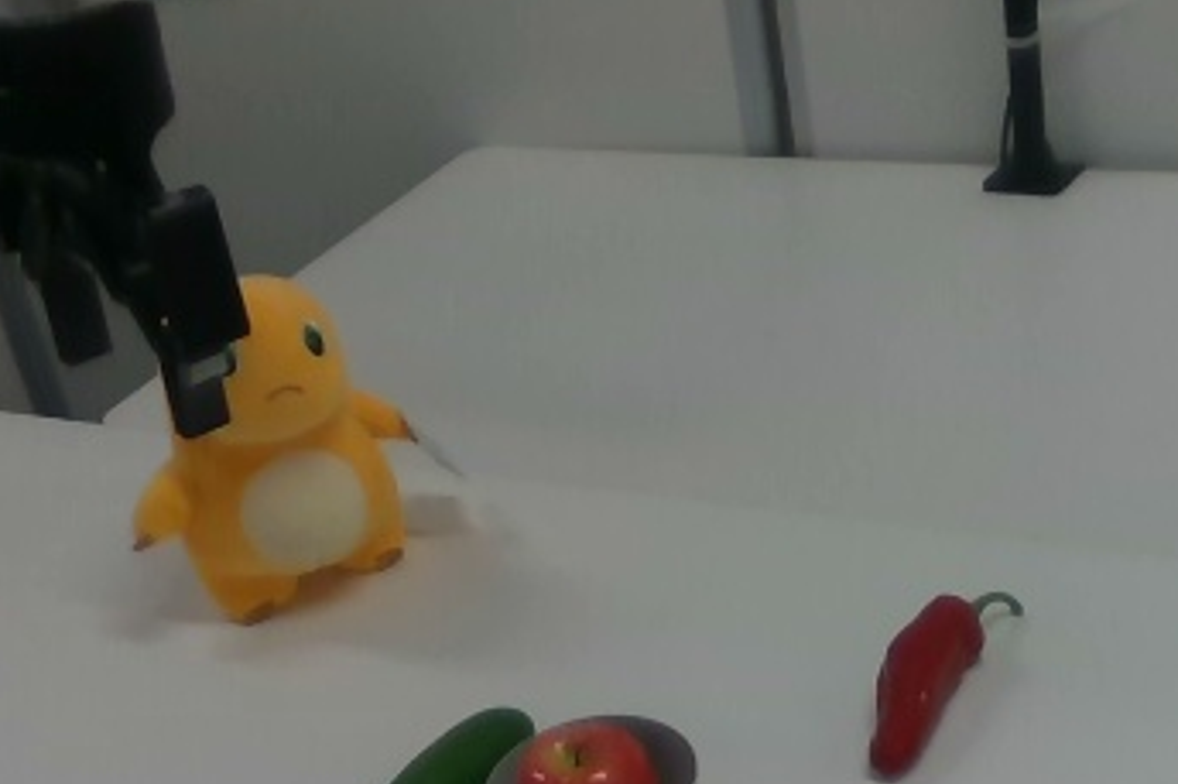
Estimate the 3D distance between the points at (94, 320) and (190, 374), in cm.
10.2
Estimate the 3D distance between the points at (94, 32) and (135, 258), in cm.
8.9
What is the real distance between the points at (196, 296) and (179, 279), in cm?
3.5
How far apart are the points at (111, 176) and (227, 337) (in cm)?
7.1
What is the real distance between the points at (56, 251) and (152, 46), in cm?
11.2
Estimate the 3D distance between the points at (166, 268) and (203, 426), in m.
0.076
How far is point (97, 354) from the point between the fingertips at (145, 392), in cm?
4.4
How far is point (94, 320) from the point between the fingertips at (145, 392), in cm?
4.7
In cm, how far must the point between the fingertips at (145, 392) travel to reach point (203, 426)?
5.5
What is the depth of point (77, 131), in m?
0.752
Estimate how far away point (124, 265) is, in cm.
79.5
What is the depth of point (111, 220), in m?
0.777
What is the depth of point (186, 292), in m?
0.765
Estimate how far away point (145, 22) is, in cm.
75.8
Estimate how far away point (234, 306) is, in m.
0.781
